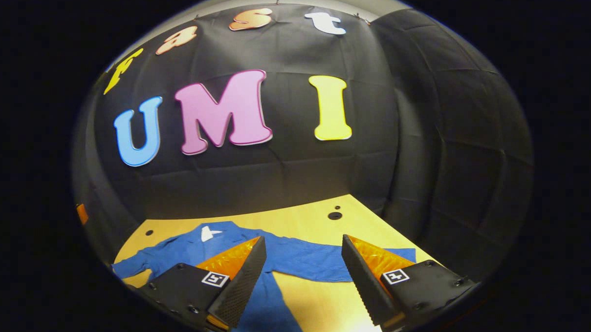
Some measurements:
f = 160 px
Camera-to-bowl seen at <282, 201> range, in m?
There isn't a bowl in this view.

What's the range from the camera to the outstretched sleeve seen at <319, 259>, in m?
0.333 m

